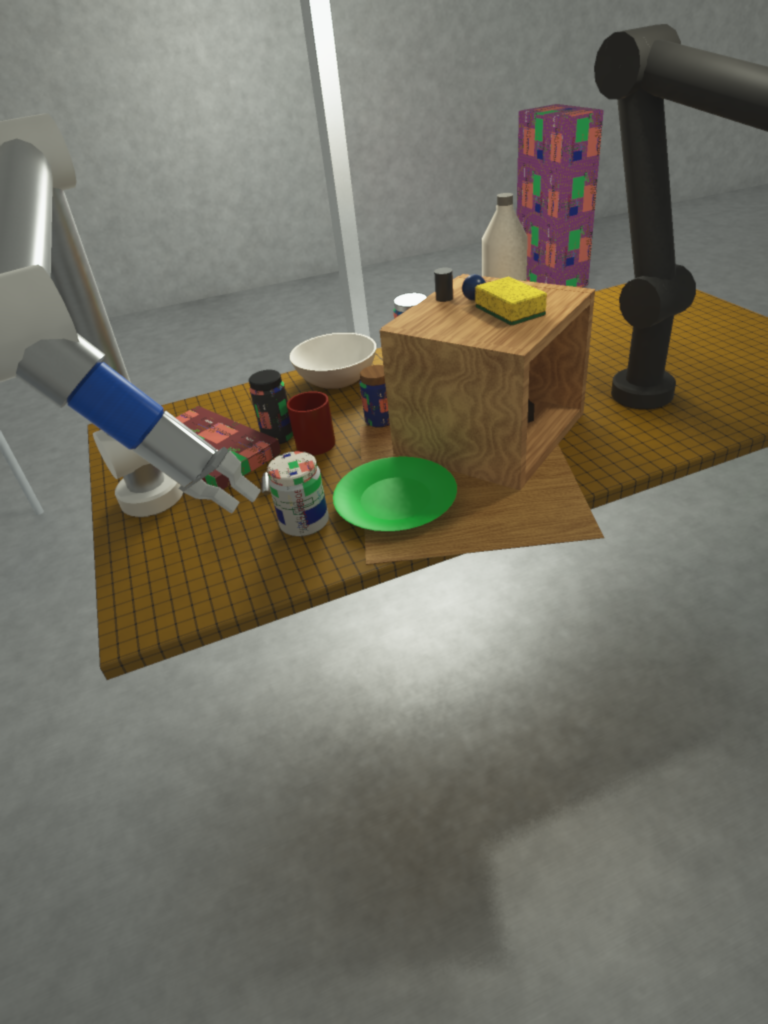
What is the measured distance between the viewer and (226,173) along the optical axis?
11.829ft

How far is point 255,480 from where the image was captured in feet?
3.67

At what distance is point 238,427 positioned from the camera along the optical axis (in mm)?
1210

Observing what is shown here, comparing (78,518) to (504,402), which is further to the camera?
(78,518)

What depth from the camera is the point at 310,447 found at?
1.15 meters

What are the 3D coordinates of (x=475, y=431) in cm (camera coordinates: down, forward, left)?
(-12.3, 100.2, -14.0)

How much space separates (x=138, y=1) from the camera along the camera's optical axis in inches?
121.78

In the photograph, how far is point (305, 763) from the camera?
1435mm

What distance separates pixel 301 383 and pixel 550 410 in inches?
20.95

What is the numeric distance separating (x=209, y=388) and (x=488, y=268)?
1.95m

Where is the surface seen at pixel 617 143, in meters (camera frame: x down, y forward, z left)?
(-2.341, 4.157, -1.484)

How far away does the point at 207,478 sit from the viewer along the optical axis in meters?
1.10

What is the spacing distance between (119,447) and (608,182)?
169.71 inches

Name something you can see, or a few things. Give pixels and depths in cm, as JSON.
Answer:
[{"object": "bowl", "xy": [333, 357], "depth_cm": 142.6}, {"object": "cylinder", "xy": [443, 284], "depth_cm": 104.6}]

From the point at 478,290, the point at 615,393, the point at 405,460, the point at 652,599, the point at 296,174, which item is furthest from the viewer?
the point at 296,174

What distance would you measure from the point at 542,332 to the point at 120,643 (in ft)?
2.35

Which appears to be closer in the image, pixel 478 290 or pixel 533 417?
pixel 478 290

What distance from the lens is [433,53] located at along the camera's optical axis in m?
3.57
